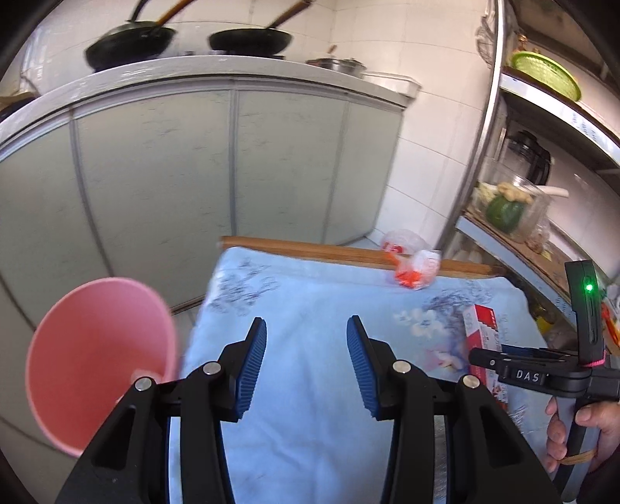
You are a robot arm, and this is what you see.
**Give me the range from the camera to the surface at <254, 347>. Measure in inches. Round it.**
The depth is 4 inches.

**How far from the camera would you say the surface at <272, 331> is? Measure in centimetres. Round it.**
Depth: 23 centimetres.

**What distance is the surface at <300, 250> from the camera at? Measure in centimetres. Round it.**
Depth: 33 centimetres.

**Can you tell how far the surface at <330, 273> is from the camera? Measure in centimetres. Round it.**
Close to 31 centimetres.

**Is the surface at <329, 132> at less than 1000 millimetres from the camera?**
Yes.

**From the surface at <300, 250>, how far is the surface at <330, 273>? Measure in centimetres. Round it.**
approx 5 centimetres

